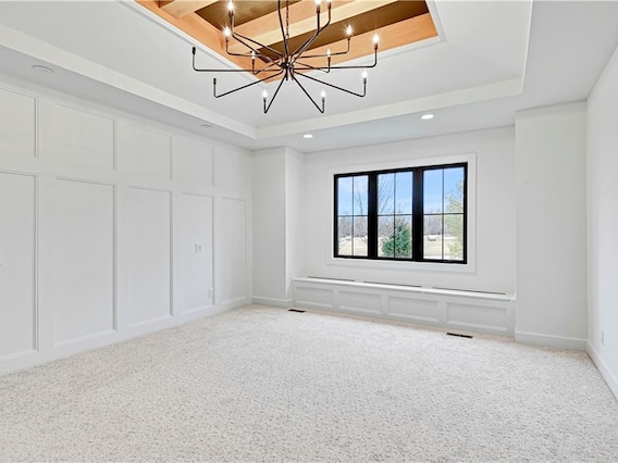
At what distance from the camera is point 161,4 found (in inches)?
101

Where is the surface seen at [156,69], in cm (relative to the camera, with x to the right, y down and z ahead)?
(-138, -147, 321)

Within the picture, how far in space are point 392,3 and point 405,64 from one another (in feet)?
2.13

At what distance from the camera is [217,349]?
3.60 m

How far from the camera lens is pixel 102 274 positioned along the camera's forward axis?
3664 millimetres

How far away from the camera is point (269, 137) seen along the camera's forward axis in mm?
4992

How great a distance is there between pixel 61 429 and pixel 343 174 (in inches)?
181

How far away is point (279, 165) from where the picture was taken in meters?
5.54

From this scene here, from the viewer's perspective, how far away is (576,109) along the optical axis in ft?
11.8

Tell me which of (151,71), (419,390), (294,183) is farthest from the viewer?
(294,183)

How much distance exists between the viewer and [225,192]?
5.26 metres

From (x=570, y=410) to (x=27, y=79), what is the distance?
4922 mm

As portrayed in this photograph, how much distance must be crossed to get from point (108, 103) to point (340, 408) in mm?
3583

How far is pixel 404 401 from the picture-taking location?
255 cm

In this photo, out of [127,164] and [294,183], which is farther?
[294,183]

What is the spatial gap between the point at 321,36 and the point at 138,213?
270 cm

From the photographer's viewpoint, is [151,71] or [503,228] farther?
[503,228]

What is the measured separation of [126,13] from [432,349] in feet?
12.8

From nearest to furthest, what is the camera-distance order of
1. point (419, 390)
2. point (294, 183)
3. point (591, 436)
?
point (591, 436) < point (419, 390) < point (294, 183)

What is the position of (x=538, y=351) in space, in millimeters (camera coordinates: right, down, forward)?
(2273, 1194, 3581)

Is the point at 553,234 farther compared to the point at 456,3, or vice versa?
the point at 553,234

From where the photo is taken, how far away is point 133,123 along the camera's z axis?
13.0 feet

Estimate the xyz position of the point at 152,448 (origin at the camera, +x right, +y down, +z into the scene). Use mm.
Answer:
(-878, 1220, 1992)
